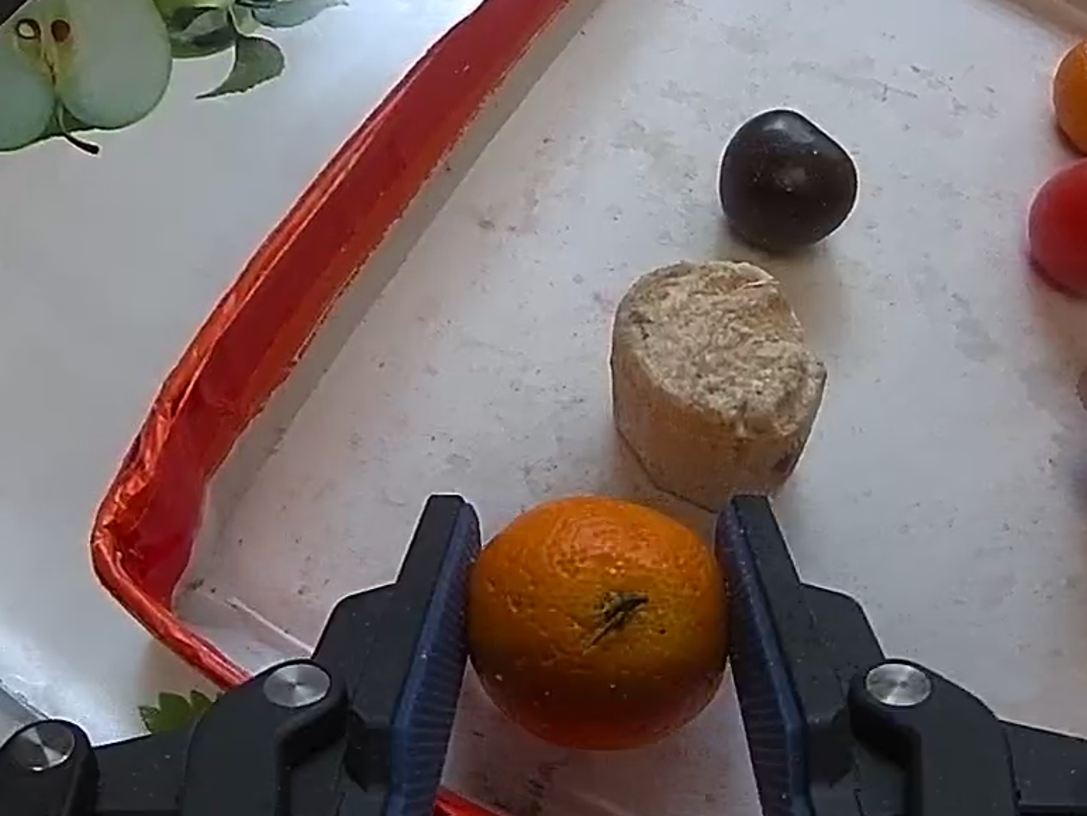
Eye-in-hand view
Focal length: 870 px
If the image centre were the origin and the x-axis pointed right, would the dark plum's x value be positive or negative?
A: negative
B: positive
B

If arms enter from the left and right edges of the photo and the nearer arm always does the grasp, should the left arm take the dark plum?
A: yes
B: no
B

Reading the photo as a north-up map, which of the dark plum or the small orange fruit located at (594, 602) would you reach first when walking in from its southern edge?
A: the small orange fruit
B: the dark plum
A

Moving straight at a fixed speed, which of the dark plum or the small orange fruit located at (594, 602) would take the camera more seconds to touch?
A: the dark plum
B: the small orange fruit
A

If the two objects were slid sideways until they lined up along the camera's line of sight, which would be blocked from view, the small orange fruit located at (594, 602) or the dark plum?
A: the dark plum
B: the small orange fruit
A

